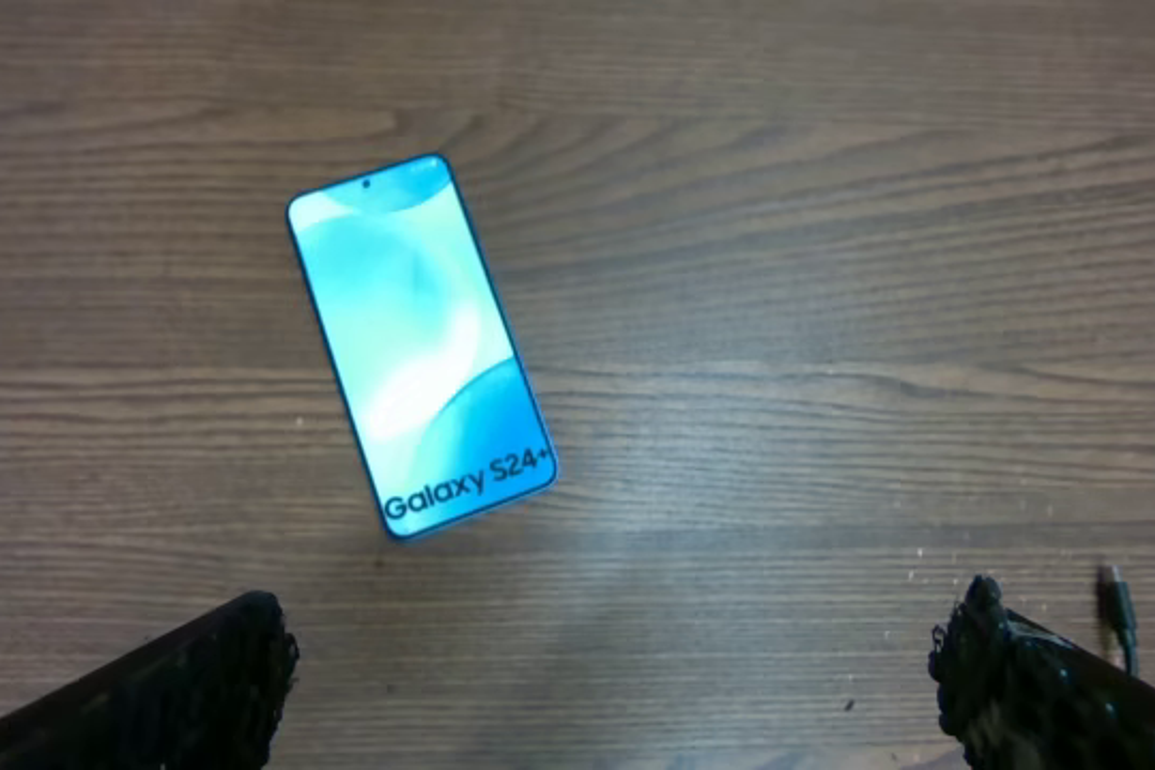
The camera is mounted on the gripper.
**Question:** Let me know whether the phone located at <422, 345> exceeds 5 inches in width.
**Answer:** No

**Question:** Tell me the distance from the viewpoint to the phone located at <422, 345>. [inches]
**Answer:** 11.5 inches

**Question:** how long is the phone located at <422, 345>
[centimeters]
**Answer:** 15.4 centimeters

